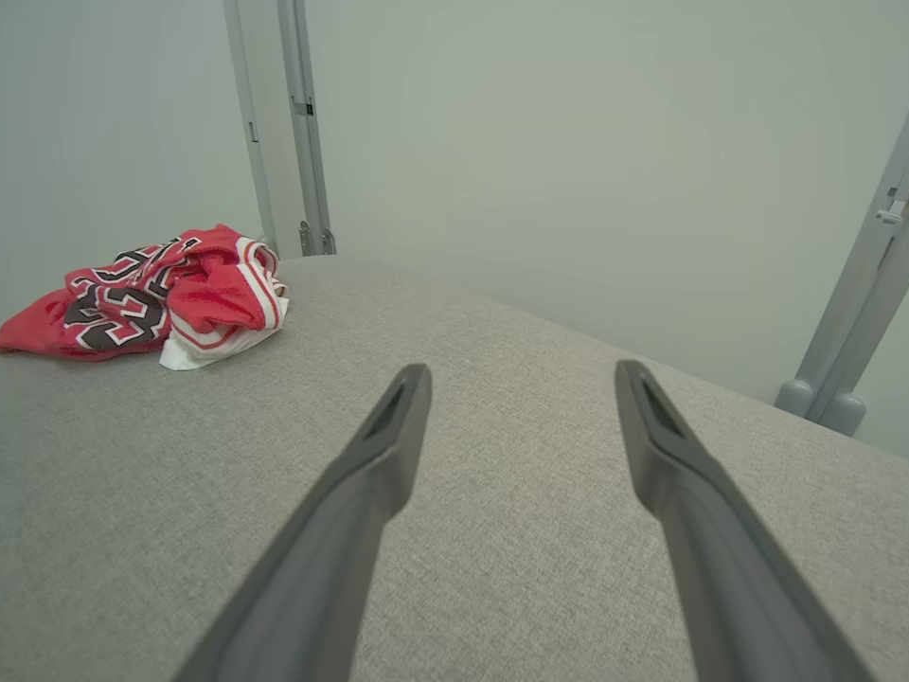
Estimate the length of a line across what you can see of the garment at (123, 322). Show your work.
Physical size ≈ 17.8 cm
Edges: (36, 352), (275, 271)
Size in pixels = sqrt((275 - 36)^2 + (352 - 271)^2) = 252 px
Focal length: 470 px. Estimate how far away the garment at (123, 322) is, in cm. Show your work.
Depth = focal length * physical size / size in pixels = 470 * 17.8 / 252 = 33.2 cm
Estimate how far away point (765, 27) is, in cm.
48.0
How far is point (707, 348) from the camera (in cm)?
64.1
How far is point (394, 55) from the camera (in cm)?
71.2
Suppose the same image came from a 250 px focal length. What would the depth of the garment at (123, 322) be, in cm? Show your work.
Depth = focal length * physical size / size in pixels = 250 * 17.8 / 252 = 17.7 cm
